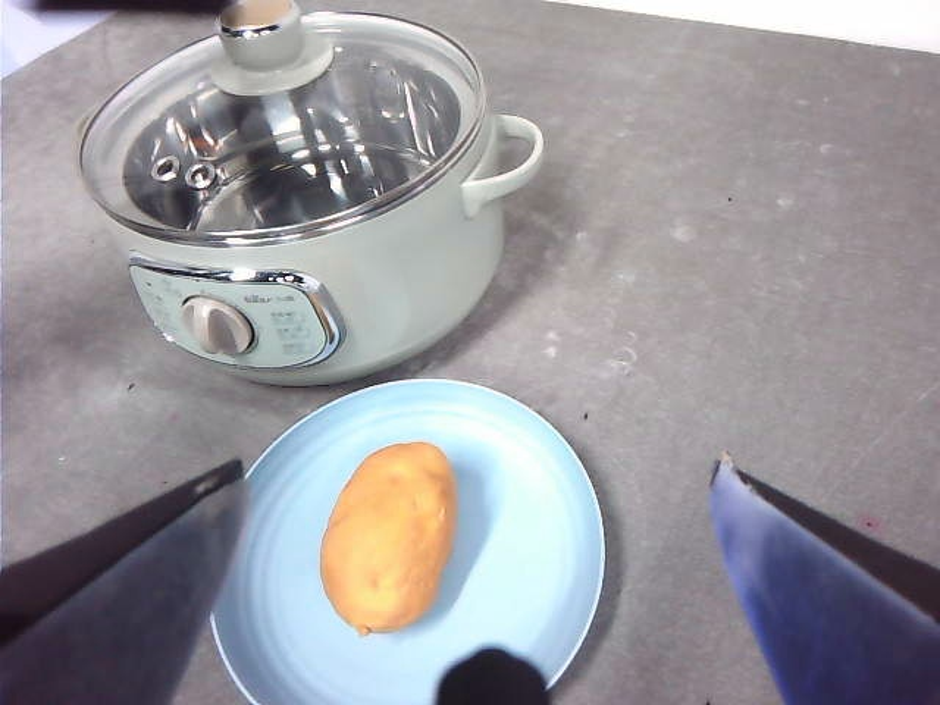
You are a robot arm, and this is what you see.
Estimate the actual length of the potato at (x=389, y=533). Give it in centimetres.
9.4 cm
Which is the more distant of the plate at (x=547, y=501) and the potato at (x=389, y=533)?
The plate
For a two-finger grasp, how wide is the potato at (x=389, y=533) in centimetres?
6.0 cm
